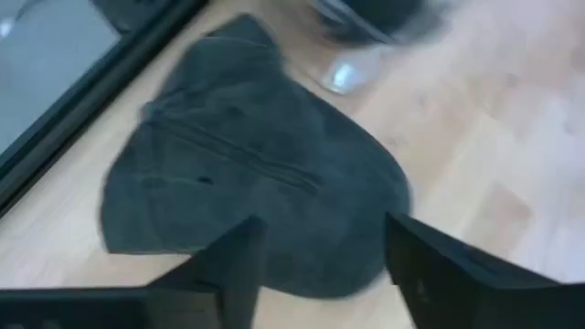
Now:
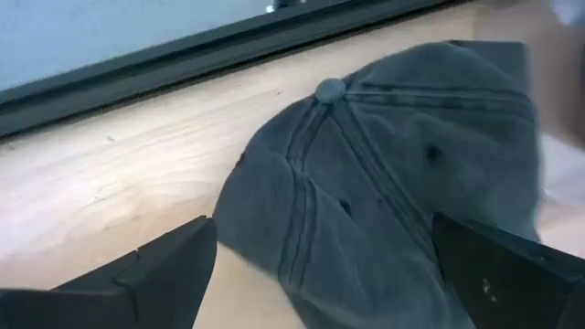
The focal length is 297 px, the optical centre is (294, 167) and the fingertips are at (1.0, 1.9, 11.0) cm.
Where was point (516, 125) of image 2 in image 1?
[269, 65]
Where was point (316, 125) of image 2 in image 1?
[152, 139]
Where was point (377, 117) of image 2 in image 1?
[190, 109]
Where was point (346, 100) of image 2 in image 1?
[160, 112]
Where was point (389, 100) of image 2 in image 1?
[188, 95]
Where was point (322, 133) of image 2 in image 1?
[158, 139]
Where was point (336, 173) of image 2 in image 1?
[191, 161]
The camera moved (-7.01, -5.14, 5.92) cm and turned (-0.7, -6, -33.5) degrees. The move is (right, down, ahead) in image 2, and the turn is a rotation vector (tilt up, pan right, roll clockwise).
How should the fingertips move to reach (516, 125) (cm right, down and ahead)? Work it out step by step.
In image 1: (269, 65)
Lens distortion: small
With the camera's turn undone = (269, 65) rotated by (0.7, 6, 33.5) degrees = (361, 72)
Disparity in x = 361 - 516 = -155 px
Pixels from centre = 361 - 294 = 67 px
Depth = (focal length * move right - pixels from centre * move ahead) / disparity = (297 * (-7.01) - 67 * 5.92) / (-155) = (-2081.97 - 396.64) / (-155) = -2478.61 / (-155) = 16.0 cm
Right of the camera = (x - centre x) * depth / focal length = (516 - 294) * 16.0 / 297 = 12.0 cm
Down from the camera = (y - centre y) * depth / focal length = (125 - 167) * 16.0 / 297 = -2.3 cm
Offset = (right, down, depth) - fingertips = (12.0, -2.3, 16.0) - (1.0, 1.9, 11.0) = (11.0, -4.2, 5.0) cm
Would the fingertips close on that exact spot? no
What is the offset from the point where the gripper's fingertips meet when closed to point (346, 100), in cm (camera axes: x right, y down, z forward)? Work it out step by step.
In image 1: (160, 112)
Lens distortion: small
With the camera's turn undone = (160, 112) rotated by (0.7, 6, 33.5) degrees = (245, 56)
Disparity in x = 245 - 346 = -101 px
Pixels from centre = 245 - 294 = -49 px
Depth = (focal length * move right - pixels from centre * move ahead) / disparity = (297 * (-7.01) - (-49) * 5.92) / (-101) = (-2081.97 - (-290.08)) / (-101) = -1791.89 / (-101) = 17.7 cm
Right of the camera = (x - centre x) * depth / focal length = (346 - 294) * 17.7 / 297 = 3.1 cm
Down from the camera = (y - centre y) * depth / focal length = (100 - 167) * 17.7 / 297 = -4.0 cm
Offset = (right, down, depth) - fingertips = (3.1, -4.0, 17.7) - (1.0, 1.9, 11.0) = (2.1, -5.9, 6.7) cm
Would the fingertips close on that exact spot? no
